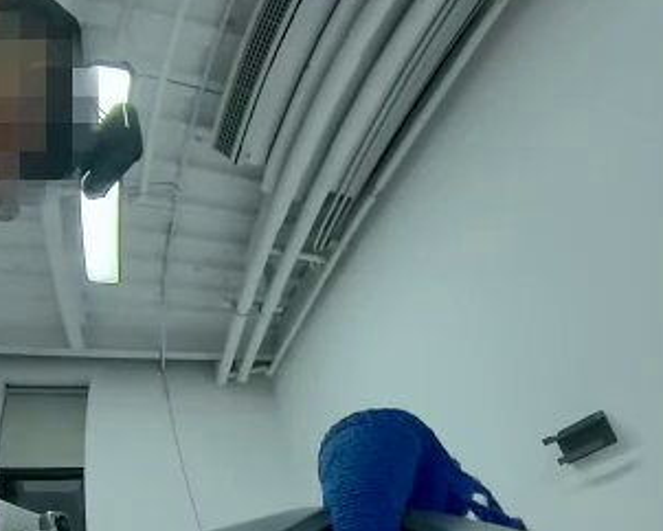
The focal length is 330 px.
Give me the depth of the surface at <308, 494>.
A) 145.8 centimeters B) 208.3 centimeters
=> B
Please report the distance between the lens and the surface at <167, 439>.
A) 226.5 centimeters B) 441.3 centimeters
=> A
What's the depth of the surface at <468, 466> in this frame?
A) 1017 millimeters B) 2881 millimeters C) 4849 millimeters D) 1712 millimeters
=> A
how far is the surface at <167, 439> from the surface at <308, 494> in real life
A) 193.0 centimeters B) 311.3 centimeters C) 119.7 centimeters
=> C
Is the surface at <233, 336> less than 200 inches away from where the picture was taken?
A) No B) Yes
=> B
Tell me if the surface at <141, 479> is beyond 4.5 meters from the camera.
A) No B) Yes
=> A
